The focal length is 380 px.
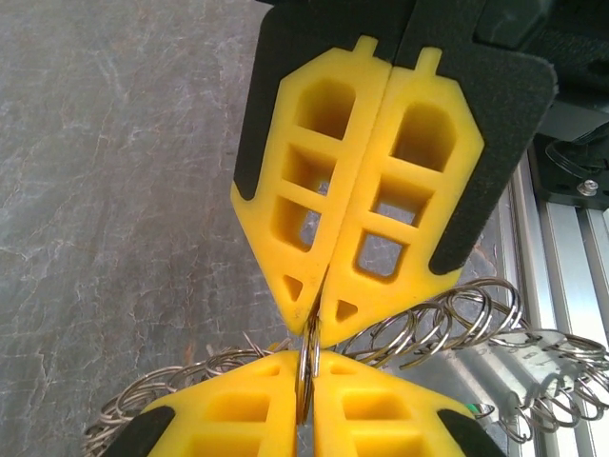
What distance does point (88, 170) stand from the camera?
0.334m

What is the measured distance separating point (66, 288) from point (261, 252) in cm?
24.1

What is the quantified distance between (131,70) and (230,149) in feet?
0.623

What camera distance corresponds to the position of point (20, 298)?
26.0 centimetres

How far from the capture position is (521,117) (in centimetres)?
6.1

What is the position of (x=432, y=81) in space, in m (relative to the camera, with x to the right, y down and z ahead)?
(0.023, -0.025, 0.063)

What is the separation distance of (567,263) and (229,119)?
31.5 centimetres

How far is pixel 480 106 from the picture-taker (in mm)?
62

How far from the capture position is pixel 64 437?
208 mm

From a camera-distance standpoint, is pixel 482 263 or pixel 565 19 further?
pixel 482 263

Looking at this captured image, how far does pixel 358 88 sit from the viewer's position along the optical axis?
6.8 centimetres

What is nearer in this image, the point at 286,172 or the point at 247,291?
the point at 286,172

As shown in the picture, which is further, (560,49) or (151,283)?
(151,283)

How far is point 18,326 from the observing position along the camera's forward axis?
0.813ft

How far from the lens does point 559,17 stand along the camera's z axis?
78 mm

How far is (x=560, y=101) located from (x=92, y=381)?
0.868ft

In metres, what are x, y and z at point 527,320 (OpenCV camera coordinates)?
(0.152, 0.061, 0.248)

